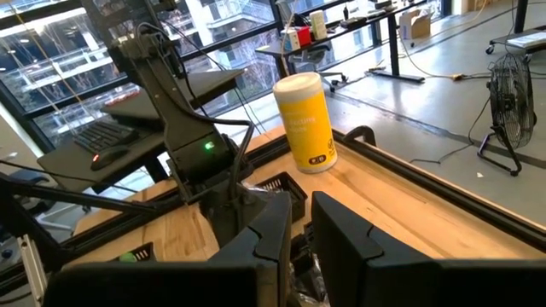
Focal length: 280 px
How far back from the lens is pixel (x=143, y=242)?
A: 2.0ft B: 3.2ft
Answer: A
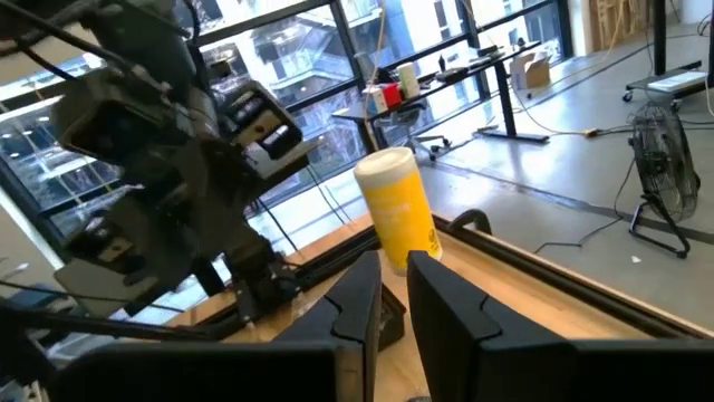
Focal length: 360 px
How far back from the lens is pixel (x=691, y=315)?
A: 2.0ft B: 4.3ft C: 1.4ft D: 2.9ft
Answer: B
